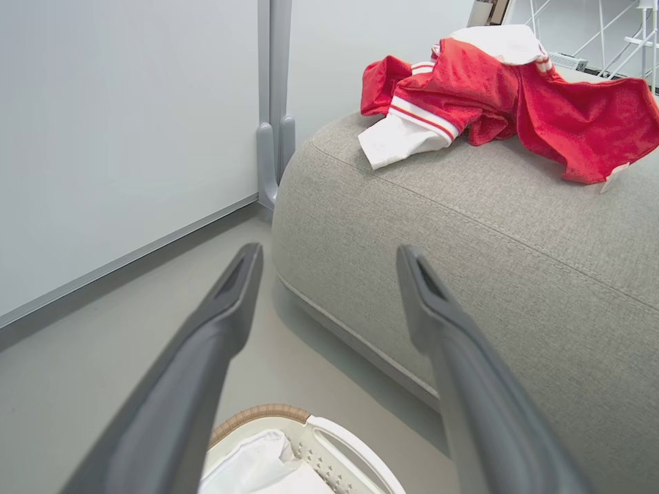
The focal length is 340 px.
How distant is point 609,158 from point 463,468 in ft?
1.326

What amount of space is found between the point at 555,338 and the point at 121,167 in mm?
593

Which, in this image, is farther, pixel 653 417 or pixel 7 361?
pixel 7 361

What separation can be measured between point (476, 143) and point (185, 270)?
0.566 metres

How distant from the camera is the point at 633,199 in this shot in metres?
0.331

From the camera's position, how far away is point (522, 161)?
0.368m

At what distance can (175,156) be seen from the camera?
56.2cm

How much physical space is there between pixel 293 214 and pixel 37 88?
1.127 feet

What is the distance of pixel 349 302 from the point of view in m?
0.437

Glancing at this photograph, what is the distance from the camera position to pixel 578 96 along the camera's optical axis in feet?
1.124

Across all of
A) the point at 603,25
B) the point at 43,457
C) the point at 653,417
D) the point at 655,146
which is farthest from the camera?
the point at 603,25

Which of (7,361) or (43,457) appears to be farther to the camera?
(7,361)

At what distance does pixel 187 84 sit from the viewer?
51.6 centimetres

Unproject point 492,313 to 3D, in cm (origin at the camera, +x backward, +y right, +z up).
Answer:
(-32.0, 15.5, -6.3)

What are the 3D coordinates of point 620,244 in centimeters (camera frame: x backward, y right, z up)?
(-29.3, 26.0, 0.2)

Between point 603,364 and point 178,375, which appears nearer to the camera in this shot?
point 178,375

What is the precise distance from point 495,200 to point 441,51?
157mm

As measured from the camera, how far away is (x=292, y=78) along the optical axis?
69.4cm

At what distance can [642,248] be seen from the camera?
0.953 feet

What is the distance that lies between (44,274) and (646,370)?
720 millimetres

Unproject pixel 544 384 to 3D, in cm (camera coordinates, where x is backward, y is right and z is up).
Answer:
(-31.4, 20.1, -12.9)

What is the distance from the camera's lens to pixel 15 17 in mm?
320

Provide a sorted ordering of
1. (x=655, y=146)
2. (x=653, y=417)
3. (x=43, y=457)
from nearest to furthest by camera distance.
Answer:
1. (x=653, y=417)
2. (x=655, y=146)
3. (x=43, y=457)
